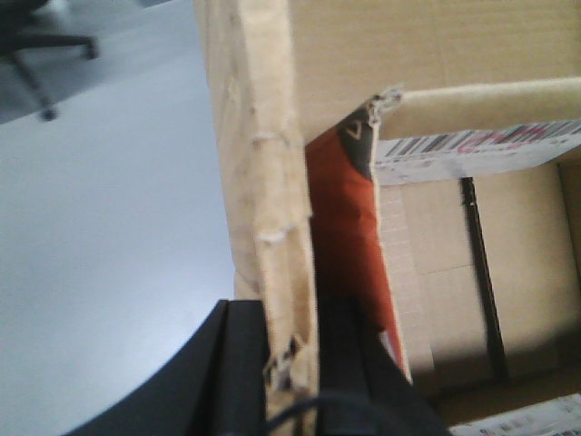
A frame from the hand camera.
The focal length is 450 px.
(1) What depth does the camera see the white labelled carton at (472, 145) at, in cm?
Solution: It's roughly 19.8 centimetres from the lens.
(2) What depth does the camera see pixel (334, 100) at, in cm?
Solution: It's roughly 28.2 centimetres from the lens.
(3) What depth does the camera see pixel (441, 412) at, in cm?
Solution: It's roughly 26.2 centimetres from the lens.
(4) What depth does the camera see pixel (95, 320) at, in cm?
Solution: It's roughly 106.6 centimetres from the lens.
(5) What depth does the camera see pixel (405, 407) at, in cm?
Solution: It's roughly 7.1 centimetres from the lens.
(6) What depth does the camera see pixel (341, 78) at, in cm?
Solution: It's roughly 28.6 centimetres from the lens.
